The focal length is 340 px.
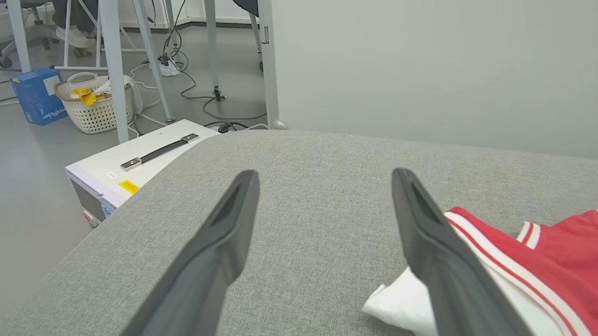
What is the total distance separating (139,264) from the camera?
273 millimetres

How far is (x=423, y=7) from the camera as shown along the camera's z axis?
1.713 ft

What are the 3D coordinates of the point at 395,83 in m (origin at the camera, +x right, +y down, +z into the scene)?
(0.177, -0.156, 0.604)

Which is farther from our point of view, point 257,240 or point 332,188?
point 332,188

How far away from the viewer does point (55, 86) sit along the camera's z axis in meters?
1.207

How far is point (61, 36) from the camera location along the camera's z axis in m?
1.866

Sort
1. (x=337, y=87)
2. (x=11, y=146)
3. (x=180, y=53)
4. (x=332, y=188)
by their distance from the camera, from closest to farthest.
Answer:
(x=332, y=188)
(x=337, y=87)
(x=11, y=146)
(x=180, y=53)

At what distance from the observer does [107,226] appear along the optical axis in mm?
325

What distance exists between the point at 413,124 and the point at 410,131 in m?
0.015

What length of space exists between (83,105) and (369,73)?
974 mm

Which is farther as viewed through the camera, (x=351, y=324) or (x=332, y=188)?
(x=332, y=188)

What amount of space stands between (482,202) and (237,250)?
28.7 cm

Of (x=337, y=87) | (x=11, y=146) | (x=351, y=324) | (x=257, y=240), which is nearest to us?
(x=351, y=324)

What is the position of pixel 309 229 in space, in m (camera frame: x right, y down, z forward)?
(0.009, 0.053, 0.288)

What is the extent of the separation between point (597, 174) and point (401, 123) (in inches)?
13.20

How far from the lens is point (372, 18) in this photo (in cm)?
55.6

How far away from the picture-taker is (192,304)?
6.9cm

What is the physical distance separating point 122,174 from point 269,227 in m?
0.525

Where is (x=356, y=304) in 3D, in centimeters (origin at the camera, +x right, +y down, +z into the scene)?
(3.9, 9.2, 22.7)

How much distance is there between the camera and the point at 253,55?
6.676 ft

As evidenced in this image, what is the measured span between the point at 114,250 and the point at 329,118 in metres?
0.486

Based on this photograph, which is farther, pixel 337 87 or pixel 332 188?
pixel 337 87

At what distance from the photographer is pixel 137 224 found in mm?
319
